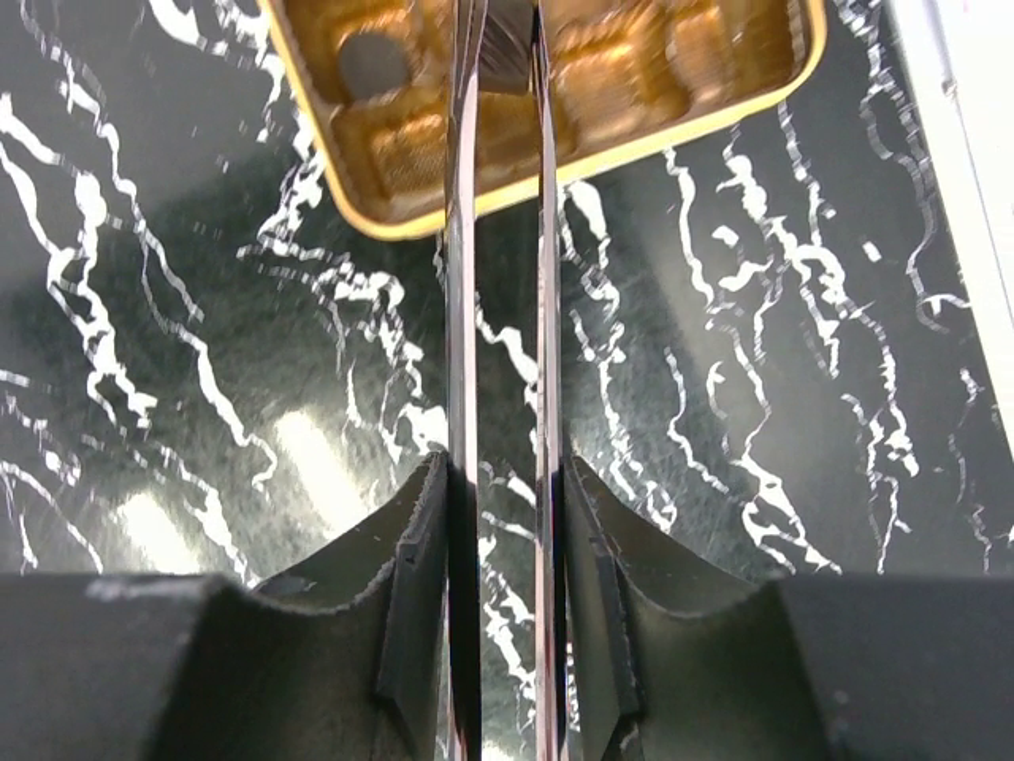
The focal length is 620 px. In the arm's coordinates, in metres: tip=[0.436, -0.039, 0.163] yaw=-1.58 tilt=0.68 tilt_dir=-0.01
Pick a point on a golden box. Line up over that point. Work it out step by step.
Golden box: pixel (366, 198)
Spot straight below the gripper: (509, 366)
Gap right in the image ≈ -0.058 m
Gap up in the image ≈ 0.074 m
Image right, in the arm's axes = (cos(yaw), sin(yaw)) = (cos(-1.58), sin(-1.58)) = (-0.009, -1.000)
Image up, in the arm's axes = (-sin(yaw), cos(yaw)) = (1.000, -0.009)
Move = gap right × image right + gap up × image up = -0.058 × (-0.009, -1.000) + 0.074 × (1.000, -0.009) = (0.075, 0.057) m
Goal = tip + move = (0.436, -0.039) + (0.075, 0.057) = (0.511, 0.018) m
Distance to move = √(0.075² + 0.057²) = 0.094 m
Lined up to begin with (within 0.02 m)? 0.094 ≥ 0.02, so no
